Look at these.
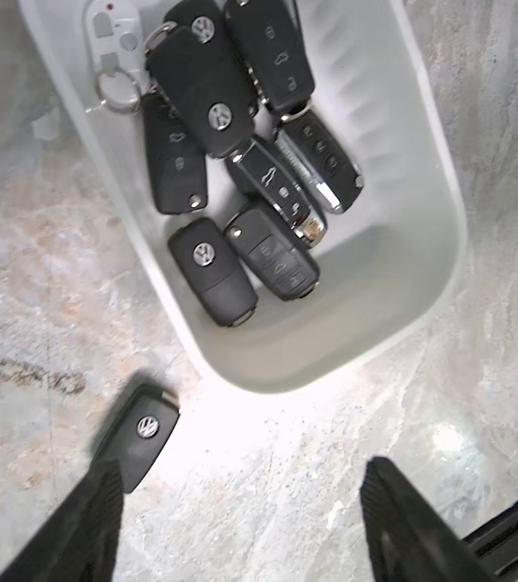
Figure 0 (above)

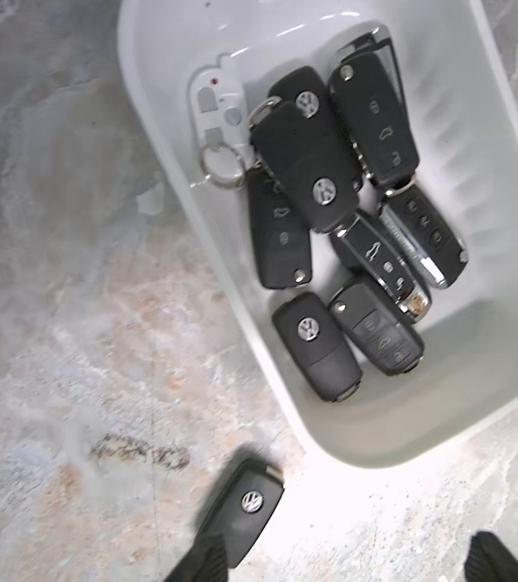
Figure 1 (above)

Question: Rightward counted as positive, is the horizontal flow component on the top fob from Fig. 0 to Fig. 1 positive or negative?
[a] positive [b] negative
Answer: a

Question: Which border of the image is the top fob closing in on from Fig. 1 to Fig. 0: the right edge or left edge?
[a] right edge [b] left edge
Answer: b

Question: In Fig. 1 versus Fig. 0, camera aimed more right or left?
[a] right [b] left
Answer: b

